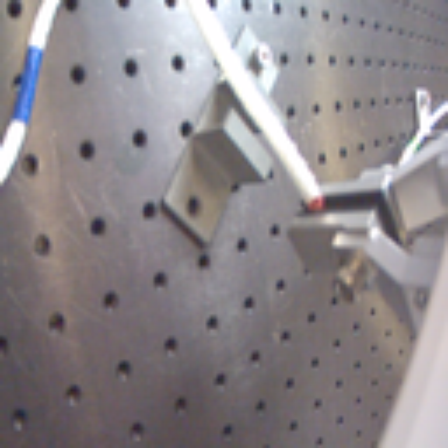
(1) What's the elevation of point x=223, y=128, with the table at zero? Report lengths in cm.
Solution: 2.7 cm
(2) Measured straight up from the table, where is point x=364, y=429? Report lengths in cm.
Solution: 0.0 cm
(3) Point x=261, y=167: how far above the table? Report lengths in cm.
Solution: 2.8 cm
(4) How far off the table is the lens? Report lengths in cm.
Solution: 14.9 cm
